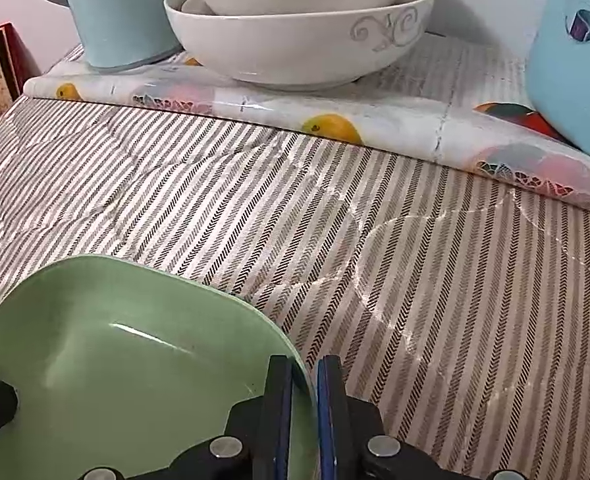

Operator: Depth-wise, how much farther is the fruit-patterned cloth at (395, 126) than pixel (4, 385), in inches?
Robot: 3.7 inches farther.
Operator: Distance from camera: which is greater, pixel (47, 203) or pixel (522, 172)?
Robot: Farther: pixel (47, 203)
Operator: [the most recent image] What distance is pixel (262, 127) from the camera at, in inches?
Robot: The camera is 10.4 inches from pixel (262, 127).
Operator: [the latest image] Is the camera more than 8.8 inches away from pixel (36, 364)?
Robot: No.
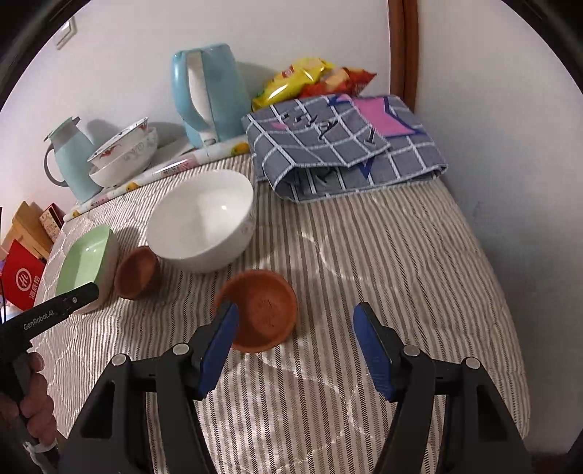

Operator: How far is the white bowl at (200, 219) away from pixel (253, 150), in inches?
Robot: About 5.0 inches, straight-line.
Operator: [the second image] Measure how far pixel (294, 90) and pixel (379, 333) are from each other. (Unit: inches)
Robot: That's roughly 16.7 inches.
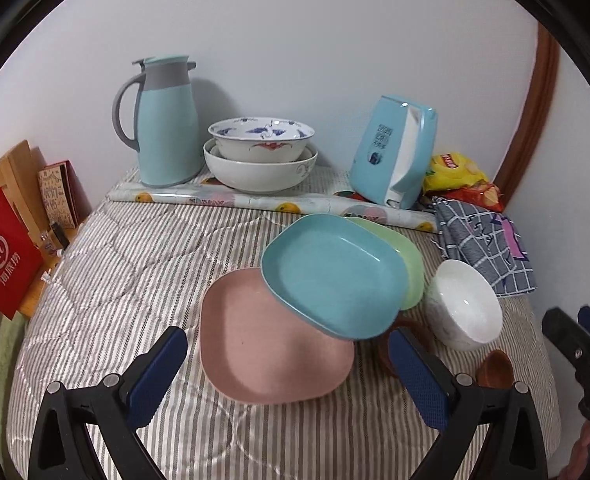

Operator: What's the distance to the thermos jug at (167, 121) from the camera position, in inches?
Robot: I'd estimate 12.7 inches.
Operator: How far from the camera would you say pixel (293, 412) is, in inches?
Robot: Looks like 6.9 inches.
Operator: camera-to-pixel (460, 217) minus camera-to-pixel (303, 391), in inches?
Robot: Pixel (460, 217) is 6.5 inches farther back.
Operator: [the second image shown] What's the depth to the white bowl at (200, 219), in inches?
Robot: I'd estimate 9.8 inches.
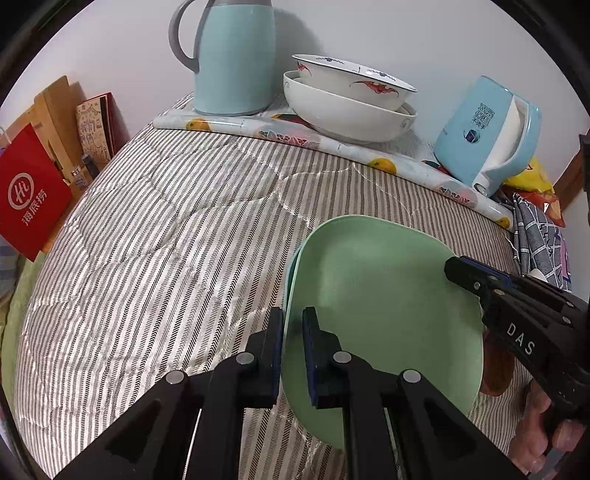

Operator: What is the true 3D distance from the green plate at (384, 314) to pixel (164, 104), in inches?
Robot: Around 23.2 inches, point to point.
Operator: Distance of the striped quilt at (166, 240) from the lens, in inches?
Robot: The camera is 7.1 inches from the striped quilt at (166, 240).
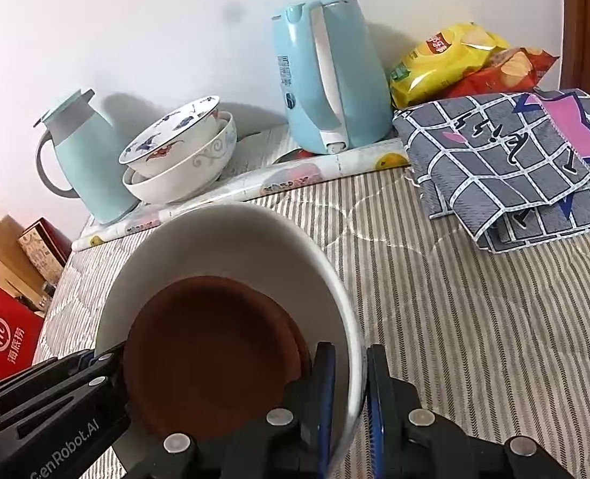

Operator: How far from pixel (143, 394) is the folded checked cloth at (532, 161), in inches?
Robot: Around 14.7 inches.
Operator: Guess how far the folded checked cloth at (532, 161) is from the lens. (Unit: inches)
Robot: Roughly 10.7 inches from the viewpoint.
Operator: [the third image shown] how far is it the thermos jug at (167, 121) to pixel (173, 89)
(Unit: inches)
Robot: My estimate is 2.2 inches.
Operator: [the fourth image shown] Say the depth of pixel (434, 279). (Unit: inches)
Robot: Roughly 6.1 inches from the viewpoint.
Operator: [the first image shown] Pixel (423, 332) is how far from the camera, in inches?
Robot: Around 6.8 inches.
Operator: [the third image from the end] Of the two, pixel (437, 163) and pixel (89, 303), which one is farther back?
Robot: Pixel (437, 163) is deeper.
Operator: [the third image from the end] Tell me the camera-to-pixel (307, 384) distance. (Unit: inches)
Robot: I'd say 7.5 inches.
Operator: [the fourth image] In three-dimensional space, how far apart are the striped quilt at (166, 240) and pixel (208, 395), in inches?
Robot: Estimated: 6.3 inches.
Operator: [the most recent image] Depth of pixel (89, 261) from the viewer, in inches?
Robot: The depth is 20.1 inches.
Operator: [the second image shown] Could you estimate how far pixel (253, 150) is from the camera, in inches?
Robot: Roughly 11.7 inches from the viewpoint.
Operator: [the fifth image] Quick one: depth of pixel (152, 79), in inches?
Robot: 19.7 inches.
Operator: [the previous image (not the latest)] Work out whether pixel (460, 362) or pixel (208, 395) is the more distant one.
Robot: Pixel (460, 362) is more distant.
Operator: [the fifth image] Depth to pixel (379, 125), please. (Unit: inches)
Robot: About 15.9 inches.
